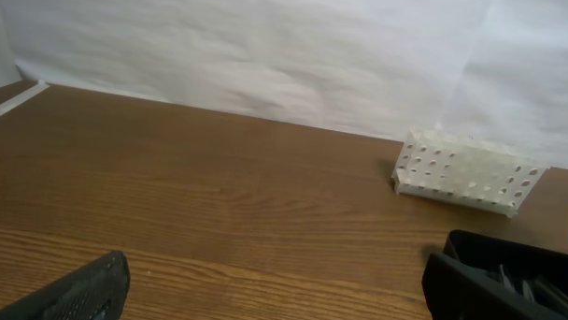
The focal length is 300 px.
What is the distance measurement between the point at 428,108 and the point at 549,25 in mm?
222

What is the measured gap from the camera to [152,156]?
0.451m

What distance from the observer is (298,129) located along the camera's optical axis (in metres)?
0.616

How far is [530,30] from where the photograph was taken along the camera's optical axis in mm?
530

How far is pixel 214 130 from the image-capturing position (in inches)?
21.83

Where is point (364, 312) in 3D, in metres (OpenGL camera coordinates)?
(0.075, -0.143, -0.285)

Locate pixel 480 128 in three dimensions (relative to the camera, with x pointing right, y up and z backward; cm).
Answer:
(39.6, 6.3, -62.0)

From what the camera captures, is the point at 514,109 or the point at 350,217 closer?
the point at 350,217

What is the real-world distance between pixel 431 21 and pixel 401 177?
11.06 inches

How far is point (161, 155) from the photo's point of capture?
1.493 ft

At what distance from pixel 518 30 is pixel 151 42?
64.9 cm

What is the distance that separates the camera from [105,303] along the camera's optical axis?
0.280 ft

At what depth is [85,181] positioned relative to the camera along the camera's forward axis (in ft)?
1.241

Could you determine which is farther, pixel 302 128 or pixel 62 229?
pixel 302 128

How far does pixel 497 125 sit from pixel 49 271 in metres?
0.749

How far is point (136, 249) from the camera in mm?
303

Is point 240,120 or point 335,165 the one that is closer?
point 335,165
